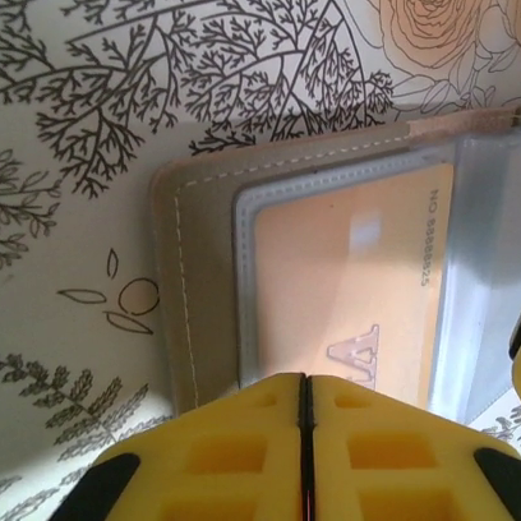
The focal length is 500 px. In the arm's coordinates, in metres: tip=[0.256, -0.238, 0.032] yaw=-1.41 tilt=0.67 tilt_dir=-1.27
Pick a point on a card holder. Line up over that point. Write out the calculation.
Card holder: at (204, 254)
Where the gripper would land: (275, 371)
Gap right in the image: about -0.011 m
Gap up in the image: about 0.028 m
Image right, in the arm's axes = (cos(yaw), sin(yaw)) = (cos(-1.41), sin(-1.41)) = (0.160, -0.987)
Image up, in the arm's axes = (-sin(yaw), cos(yaw)) = (0.987, 0.160)
Move = gap right * image right + gap up * image up = -0.011 * (0.160, -0.987) + 0.028 * (0.987, 0.160) = (0.026, 0.015) m
Goal = tip + move = (0.256, -0.238) + (0.026, 0.015) = (0.282, -0.223) m
Distance to move = sqrt(0.026^2 + 0.015^2) = 0.030 m
Lined up already (within 0.02 m)? 0.030 >= 0.02, so no
